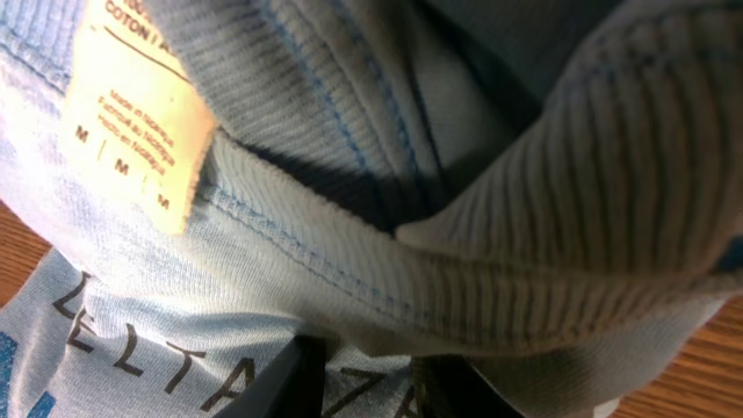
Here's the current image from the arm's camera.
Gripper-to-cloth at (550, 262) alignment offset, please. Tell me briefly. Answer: Translate 3.1 centimetres to the right and 3.7 centimetres up.
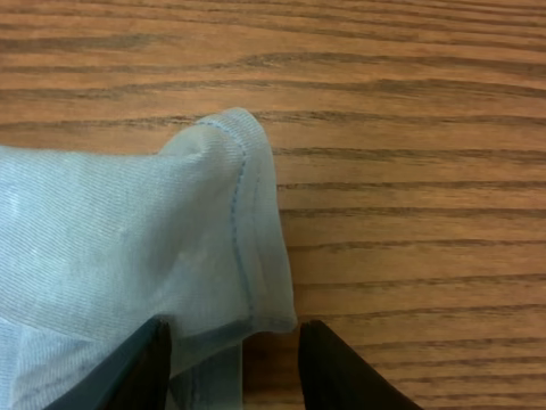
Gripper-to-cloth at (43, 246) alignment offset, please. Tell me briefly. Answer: Translate 5.5 centimetres to the left and 1.6 centimetres up.
